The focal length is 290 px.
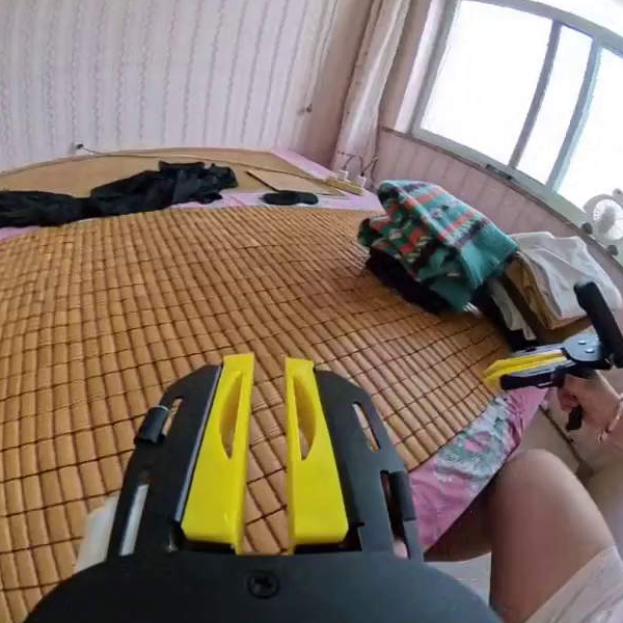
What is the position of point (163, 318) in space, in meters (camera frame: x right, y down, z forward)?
(-0.238, 0.006, 0.434)

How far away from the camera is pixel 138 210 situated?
0.722m

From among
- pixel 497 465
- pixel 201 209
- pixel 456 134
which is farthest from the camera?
pixel 456 134

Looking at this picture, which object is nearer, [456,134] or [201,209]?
[201,209]

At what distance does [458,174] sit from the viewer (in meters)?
1.631

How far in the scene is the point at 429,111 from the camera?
1.829 meters

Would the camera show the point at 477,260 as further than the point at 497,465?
Yes

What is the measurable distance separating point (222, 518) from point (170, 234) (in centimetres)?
72.1

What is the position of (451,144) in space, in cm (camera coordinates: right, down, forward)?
(96.8, -115.1, 174.1)

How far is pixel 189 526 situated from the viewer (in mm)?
51

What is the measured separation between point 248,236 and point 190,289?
278mm

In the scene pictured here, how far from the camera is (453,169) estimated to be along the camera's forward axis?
1655 millimetres

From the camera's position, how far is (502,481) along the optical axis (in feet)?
1.204

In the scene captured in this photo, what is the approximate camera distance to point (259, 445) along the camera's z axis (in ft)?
0.988

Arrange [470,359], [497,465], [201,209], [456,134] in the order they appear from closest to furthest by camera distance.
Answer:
[497,465]
[470,359]
[201,209]
[456,134]

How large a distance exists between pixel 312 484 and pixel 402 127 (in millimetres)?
2432

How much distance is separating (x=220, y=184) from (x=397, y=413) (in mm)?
967

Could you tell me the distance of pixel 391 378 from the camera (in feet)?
1.526

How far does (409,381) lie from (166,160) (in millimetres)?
1459

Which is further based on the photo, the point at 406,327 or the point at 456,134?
the point at 456,134

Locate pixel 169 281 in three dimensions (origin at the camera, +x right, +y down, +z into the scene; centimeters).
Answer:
(-26.5, -6.2, 51.1)

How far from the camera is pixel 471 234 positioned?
2.172ft

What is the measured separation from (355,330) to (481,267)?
36.9 cm
